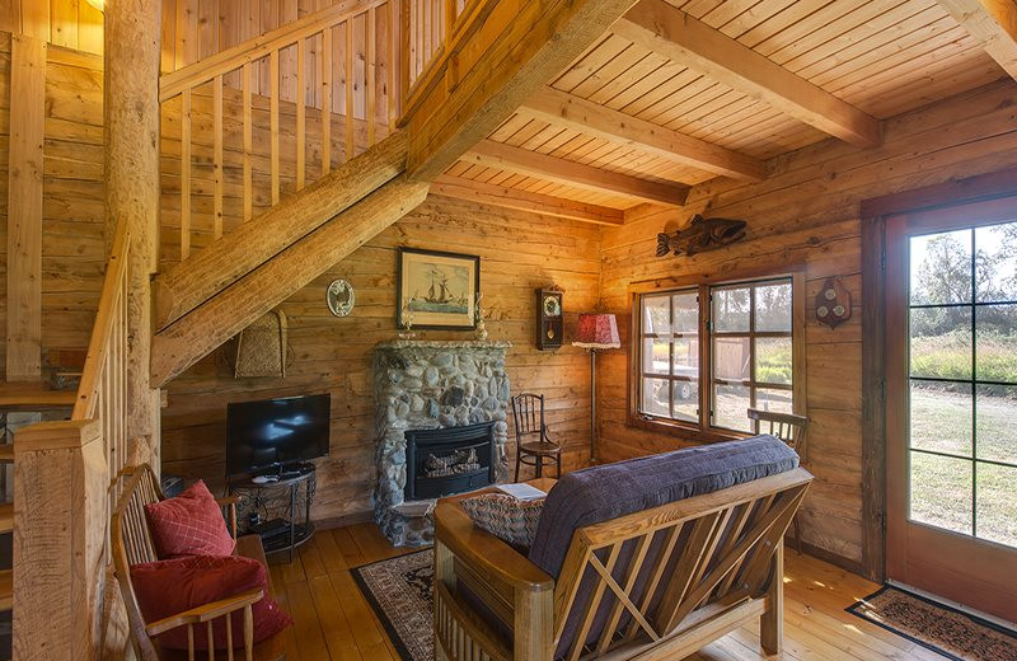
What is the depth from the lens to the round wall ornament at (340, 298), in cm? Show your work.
Opposite edges: (340, 278), (340, 318)
Physical size across the view ≈ 30.8 cm
Size in pixels = 318 - 278 = 40 px
Focal length ≈ 460 px
Distance from the camera = focal length · physical size / size in pixels = 460 · 30.8 / 40 = 354.2 cm
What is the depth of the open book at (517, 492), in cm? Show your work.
Opposite edges: (499, 491), (544, 491)
Physical size across the view ≈ 23.6 cm
Size in pixels = 544 - 499 = 45 px
Distance from the camera = focal length · physical size / size in pixels = 460 · 23.6 / 45 = 241.2 cm
